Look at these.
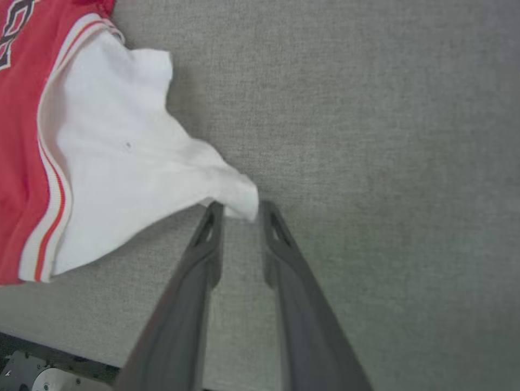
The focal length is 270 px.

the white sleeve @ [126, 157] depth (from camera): 142 mm
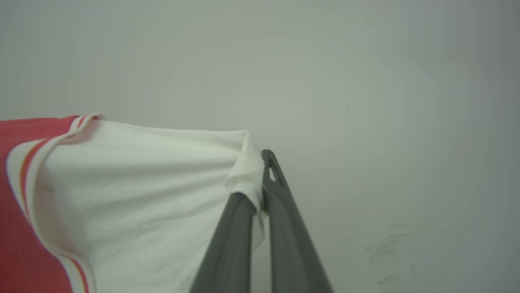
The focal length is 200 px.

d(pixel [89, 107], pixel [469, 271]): 799 mm
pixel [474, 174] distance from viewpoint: 339 mm
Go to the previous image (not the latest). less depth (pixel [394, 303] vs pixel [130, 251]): Pixel [394, 303]
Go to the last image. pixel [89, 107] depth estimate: 278 mm
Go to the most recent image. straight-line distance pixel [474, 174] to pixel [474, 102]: 134 mm
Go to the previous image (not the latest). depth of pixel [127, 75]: 139 mm
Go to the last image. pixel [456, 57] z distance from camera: 328 mm
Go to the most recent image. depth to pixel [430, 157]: 326 mm
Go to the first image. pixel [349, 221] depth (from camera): 131 mm
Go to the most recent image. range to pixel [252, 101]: 289 mm
